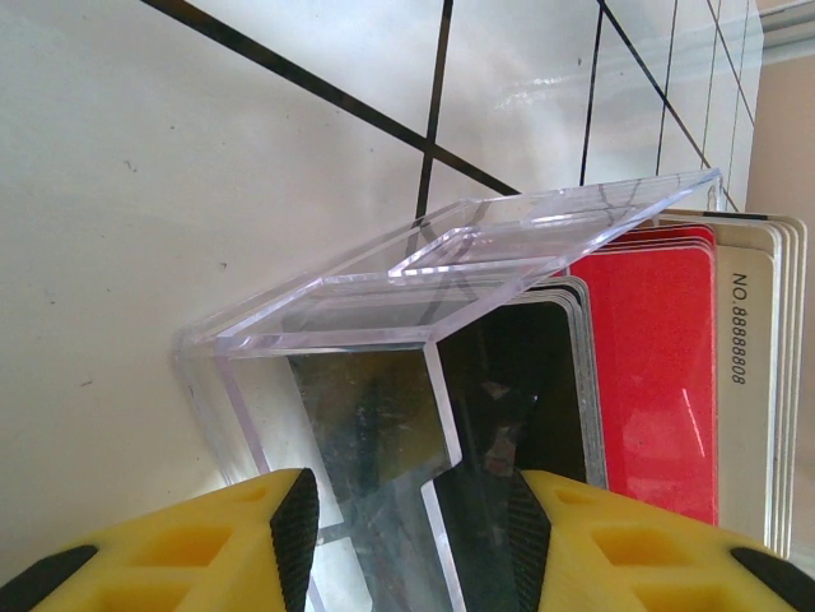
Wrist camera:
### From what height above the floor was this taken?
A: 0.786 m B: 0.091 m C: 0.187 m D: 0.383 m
B

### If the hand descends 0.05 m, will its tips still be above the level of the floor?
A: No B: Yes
A

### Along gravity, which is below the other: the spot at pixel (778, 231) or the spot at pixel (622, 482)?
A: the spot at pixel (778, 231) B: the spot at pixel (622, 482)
B

